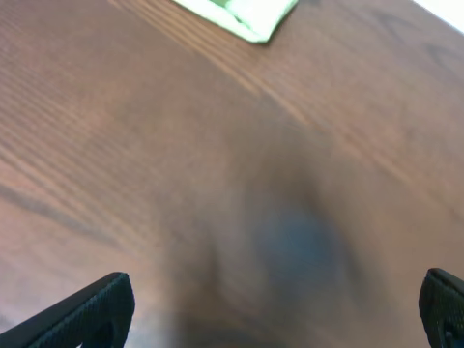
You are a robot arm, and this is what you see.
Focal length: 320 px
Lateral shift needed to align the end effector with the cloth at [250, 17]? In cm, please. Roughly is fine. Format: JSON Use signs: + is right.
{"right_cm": -2}
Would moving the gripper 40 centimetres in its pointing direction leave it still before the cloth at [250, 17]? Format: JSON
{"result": false}
